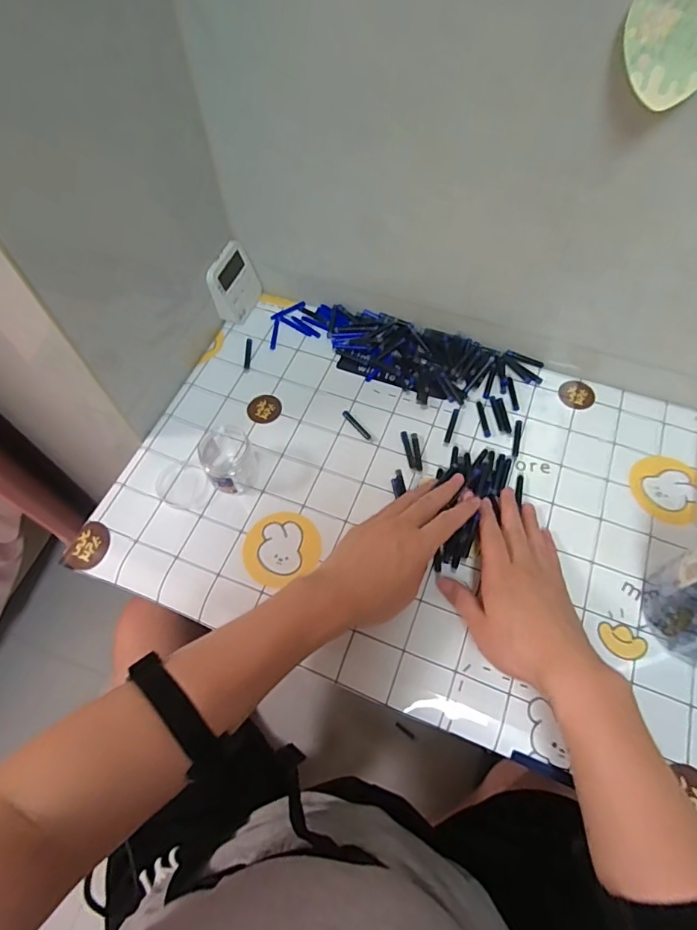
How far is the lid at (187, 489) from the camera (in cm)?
53.6
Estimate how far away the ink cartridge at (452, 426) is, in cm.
55.8
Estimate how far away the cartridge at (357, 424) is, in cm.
57.4
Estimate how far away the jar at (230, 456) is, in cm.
52.5
